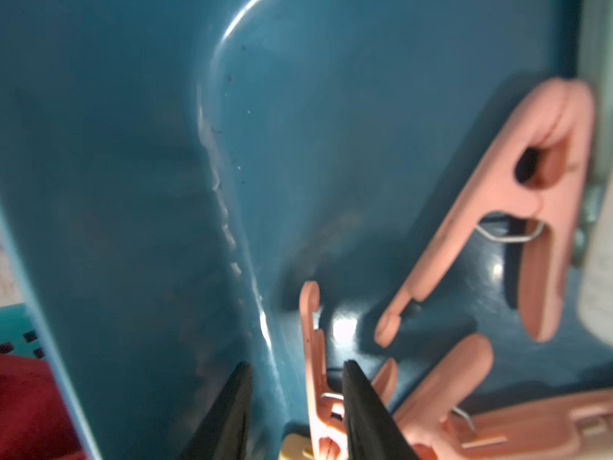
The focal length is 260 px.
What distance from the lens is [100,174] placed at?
71mm

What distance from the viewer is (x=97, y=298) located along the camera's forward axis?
0.069 meters

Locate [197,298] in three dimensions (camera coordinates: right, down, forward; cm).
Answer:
(-4.1, 2.4, 9.5)

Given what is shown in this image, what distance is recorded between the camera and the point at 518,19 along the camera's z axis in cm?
6.3

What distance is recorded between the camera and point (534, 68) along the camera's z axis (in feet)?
0.212

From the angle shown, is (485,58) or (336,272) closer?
(485,58)

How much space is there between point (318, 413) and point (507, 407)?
65mm

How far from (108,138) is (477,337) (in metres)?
0.124

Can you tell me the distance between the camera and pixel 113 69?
69 millimetres

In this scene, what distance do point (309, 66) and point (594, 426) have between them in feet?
0.425

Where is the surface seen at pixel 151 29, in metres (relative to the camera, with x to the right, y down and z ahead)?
(-0.047, -0.056, 0.075)

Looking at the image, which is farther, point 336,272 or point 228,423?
point 336,272

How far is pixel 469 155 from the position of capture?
74mm

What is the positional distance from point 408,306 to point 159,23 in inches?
4.61

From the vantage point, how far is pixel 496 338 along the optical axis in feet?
0.273

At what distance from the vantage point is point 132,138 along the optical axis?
0.078 metres

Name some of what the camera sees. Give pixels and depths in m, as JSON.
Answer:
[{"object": "blue tray", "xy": [114, 179], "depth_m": 0.074}]

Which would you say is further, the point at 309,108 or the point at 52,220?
the point at 309,108
